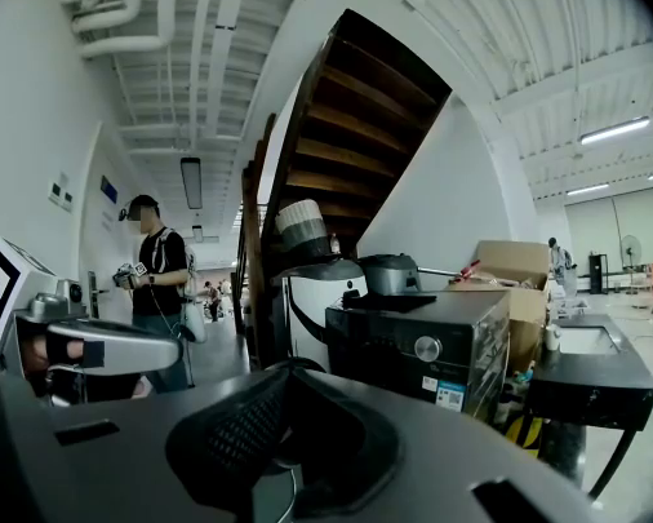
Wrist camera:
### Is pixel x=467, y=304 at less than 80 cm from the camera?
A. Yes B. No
A

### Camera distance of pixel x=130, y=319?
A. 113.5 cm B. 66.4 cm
A

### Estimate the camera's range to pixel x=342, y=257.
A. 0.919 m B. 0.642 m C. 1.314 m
C

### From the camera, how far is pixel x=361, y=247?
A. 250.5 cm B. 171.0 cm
A

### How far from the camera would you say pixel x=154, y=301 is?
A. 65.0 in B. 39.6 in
B

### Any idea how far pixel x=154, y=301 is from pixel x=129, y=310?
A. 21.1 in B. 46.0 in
A

